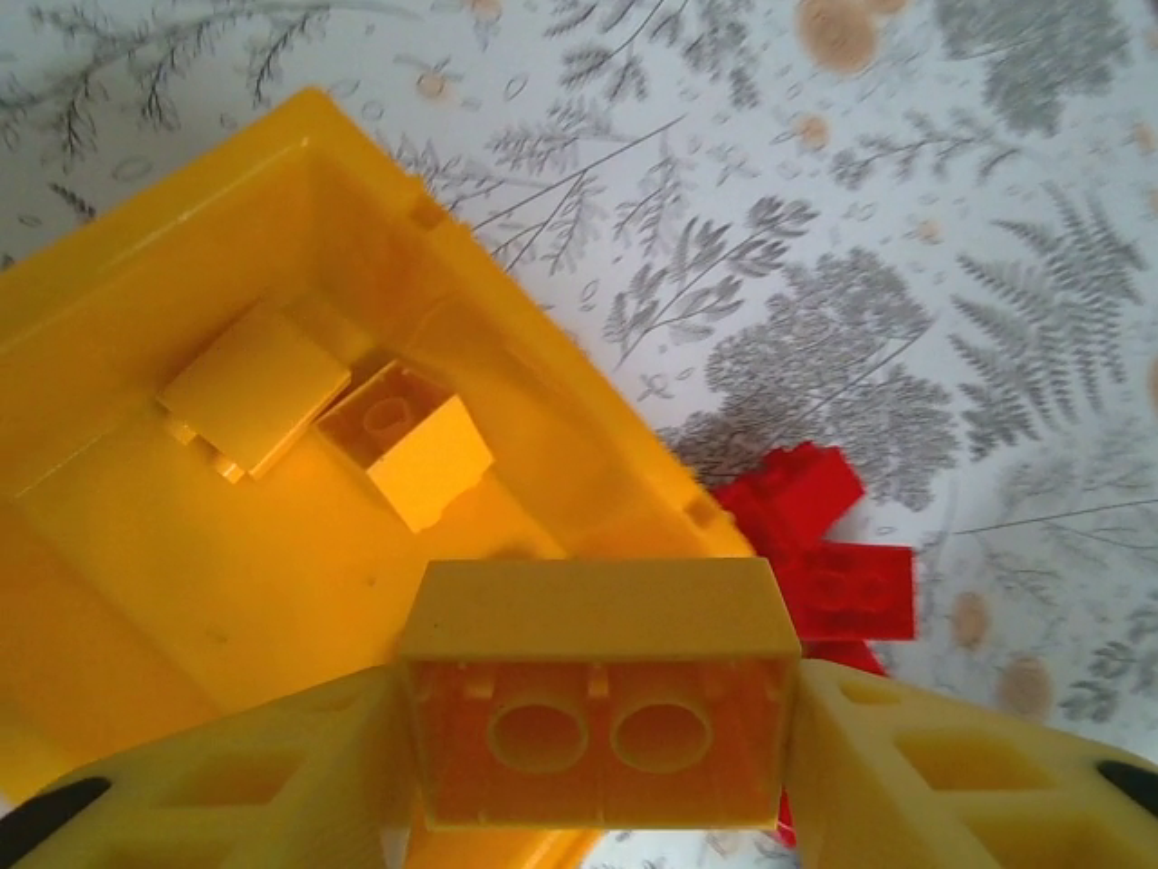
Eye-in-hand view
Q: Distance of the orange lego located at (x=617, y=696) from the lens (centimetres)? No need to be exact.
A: The camera is 9 centimetres from the orange lego located at (x=617, y=696).
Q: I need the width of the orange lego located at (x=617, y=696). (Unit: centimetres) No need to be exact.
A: About 5 centimetres, judging by the image.
